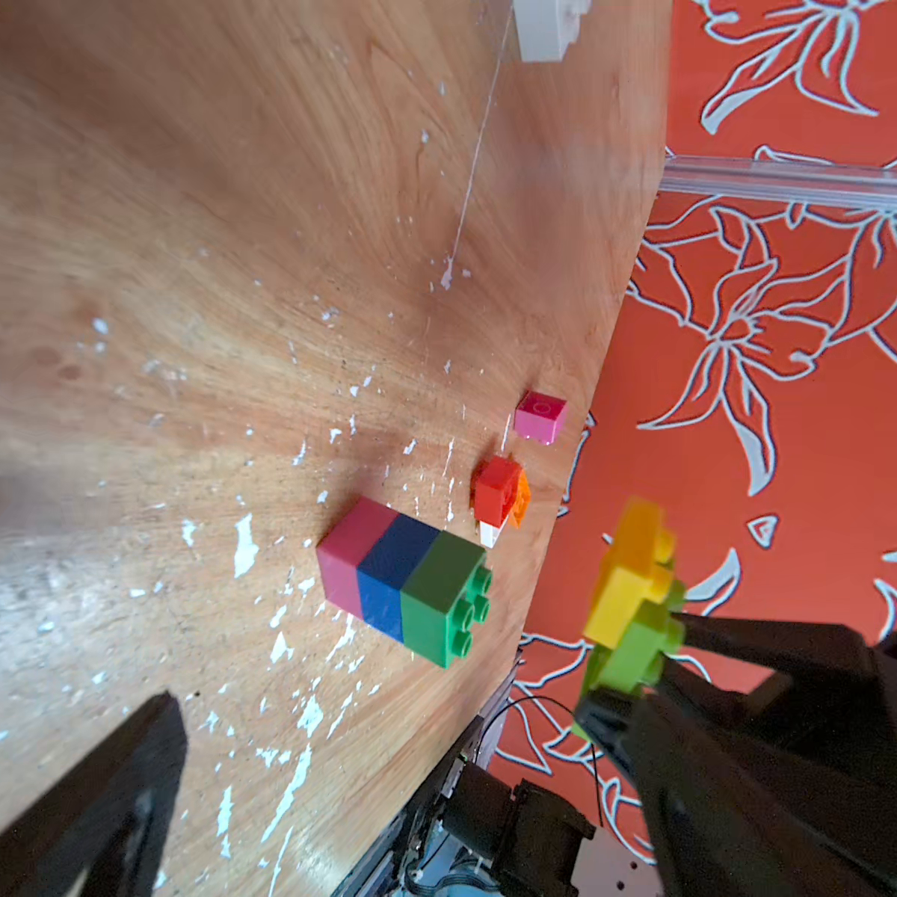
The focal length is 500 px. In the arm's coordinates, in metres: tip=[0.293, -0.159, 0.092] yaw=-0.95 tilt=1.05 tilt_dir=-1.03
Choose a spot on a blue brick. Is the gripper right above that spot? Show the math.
Blue brick: pixel (407, 540)
Spot straight below the gripper: (147, 566)
Error right in the image ≈ 0.080 m
Error up in the image ≈ -0.040 m (as if seen from straight overhead; perspective puts the point's pixel above the landing spot)
Image right, in the arm's axes = (cos(yaw), sin(yaw)) = (cos(-0.95), sin(-0.95)) = (0.582, -0.813)
Image up, in the arm's axes = (-sin(yaw), cos(yaw)) = (0.813, 0.582)
Move = error right × image right + error up × image up = 0.080 × (0.582, -0.813) + (-0.040) × (0.813, 0.582) = (0.014, -0.088) m
New position = tip + move = (0.293, -0.159) + (0.014, -0.088) = (0.307, -0.247) m
Distance to move = √(0.014² + (-0.088)²) = 0.089 m
Lined up (within 0.02 m)? 0.089 ≥ 0.02, so no
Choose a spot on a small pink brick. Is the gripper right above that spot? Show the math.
Small pink brick: pixel (542, 409)
Spot straight below the gripper: (147, 566)
Error right in the image ≈ 0.296 m
Error up in the image ≈ -0.089 m (as if seen from straight overhead; perspective puts the point's pixel above the landing spot)
Image right, in the arm's axes = (cos(yaw), sin(yaw)) = (cos(-0.95), sin(-0.95)) = (0.582, -0.813)
Image up, in the arm's axes = (-sin(yaw), cos(yaw)) = (0.813, 0.582)
Move = error right × image right + error up × image up = 0.296 × (0.582, -0.813) + (-0.089) × (0.813, 0.582) = (0.100, -0.292) m
New position = tip + move = (0.293, -0.159) + (0.100, -0.292) = (0.393, -0.451) m
Distance to move = √(0.100² + (-0.292)²) = 0.309 m
Lined up (within 0.02 m)? 0.309 ≥ 0.02, so no
